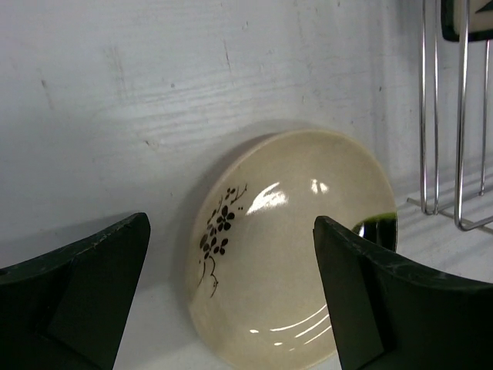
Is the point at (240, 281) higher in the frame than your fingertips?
No.
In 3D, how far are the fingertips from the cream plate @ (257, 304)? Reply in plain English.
Roughly 2.8 inches.
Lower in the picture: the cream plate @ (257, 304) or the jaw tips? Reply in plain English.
In the picture, the cream plate @ (257, 304) appears lower than the jaw tips.
